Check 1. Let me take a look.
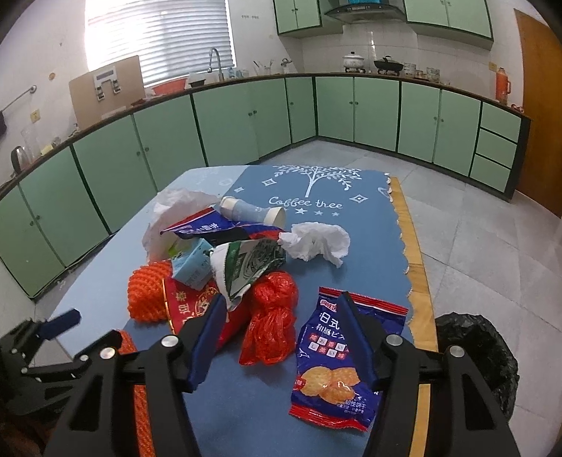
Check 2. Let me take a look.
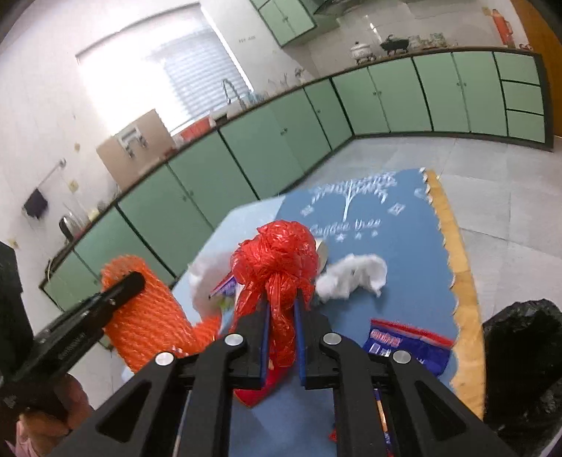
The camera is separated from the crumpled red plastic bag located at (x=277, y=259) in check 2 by 122 mm.
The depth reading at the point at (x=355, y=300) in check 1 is 202 mm.
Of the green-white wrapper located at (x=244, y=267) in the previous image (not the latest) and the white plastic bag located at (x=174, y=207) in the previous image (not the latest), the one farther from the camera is the white plastic bag.
